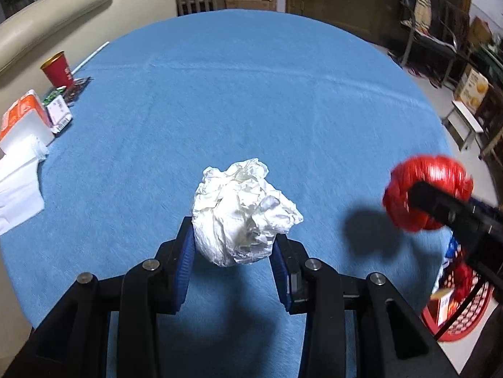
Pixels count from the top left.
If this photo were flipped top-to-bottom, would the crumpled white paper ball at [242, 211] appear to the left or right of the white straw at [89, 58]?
right
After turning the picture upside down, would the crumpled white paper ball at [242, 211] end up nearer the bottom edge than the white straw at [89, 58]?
no
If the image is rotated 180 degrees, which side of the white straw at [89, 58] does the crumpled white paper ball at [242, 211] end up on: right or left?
left
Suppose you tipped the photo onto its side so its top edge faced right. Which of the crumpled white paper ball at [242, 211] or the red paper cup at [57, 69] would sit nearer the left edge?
the crumpled white paper ball
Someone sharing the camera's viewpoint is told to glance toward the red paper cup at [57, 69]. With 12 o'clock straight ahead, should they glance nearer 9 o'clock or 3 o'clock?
9 o'clock
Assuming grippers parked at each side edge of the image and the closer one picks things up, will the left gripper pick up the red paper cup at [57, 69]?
yes
